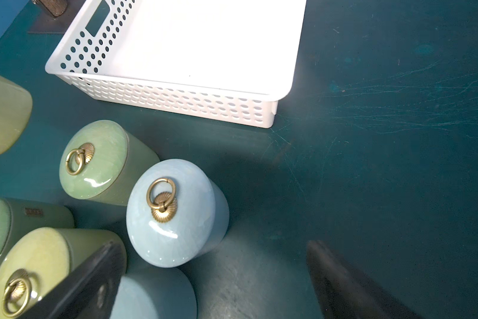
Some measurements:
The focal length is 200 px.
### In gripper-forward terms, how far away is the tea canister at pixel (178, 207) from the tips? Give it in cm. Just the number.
6.1

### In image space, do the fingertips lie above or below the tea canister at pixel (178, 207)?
below

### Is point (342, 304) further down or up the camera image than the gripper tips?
down

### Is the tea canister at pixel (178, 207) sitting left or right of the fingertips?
left

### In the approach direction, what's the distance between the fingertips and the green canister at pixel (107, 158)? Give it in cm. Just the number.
11.2

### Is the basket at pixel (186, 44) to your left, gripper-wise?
yes

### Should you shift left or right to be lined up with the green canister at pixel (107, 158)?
left

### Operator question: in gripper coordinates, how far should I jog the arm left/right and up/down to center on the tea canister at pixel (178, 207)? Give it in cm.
left 2.7 and down 2.8

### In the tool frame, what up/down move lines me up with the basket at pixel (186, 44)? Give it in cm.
up 7.6

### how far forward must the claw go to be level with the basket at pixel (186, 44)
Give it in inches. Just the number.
13.0

